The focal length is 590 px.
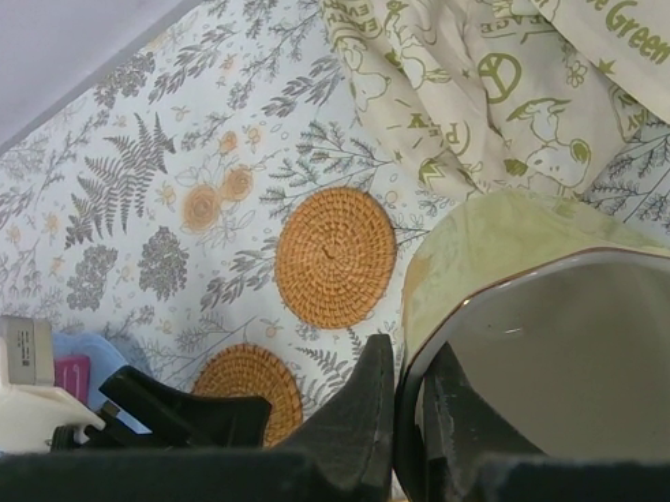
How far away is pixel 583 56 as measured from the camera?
31.3cm

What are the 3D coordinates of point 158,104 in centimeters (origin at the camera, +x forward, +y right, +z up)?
(55.5, -15.3, 12.9)

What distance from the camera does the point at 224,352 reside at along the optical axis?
0.460 metres

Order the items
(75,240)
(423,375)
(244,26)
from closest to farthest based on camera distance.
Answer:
(423,375) → (244,26) → (75,240)

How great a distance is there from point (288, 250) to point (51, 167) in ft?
1.035

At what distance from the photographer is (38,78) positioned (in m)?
0.622

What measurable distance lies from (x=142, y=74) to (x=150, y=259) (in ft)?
0.577

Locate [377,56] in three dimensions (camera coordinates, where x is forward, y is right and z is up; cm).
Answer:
(38.1, 2.8, 12.4)

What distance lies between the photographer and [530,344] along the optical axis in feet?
0.560

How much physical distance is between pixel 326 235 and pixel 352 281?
40 millimetres

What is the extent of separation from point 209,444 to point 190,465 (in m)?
0.331

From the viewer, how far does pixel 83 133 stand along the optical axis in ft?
1.995

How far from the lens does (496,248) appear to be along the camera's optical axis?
0.425ft

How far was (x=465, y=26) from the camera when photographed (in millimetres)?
358

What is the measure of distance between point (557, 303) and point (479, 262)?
0.187 feet

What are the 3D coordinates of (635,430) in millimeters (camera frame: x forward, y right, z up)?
(146, 80, -48)

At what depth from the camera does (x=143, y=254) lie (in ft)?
1.751

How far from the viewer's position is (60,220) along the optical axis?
606 mm

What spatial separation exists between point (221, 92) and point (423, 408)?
462 millimetres

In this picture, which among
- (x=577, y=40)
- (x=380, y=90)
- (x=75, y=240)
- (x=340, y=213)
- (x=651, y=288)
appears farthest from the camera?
(x=75, y=240)

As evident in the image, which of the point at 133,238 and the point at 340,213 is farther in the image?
the point at 133,238

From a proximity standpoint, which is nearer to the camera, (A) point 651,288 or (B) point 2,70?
(A) point 651,288

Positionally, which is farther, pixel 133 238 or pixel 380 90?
pixel 133 238
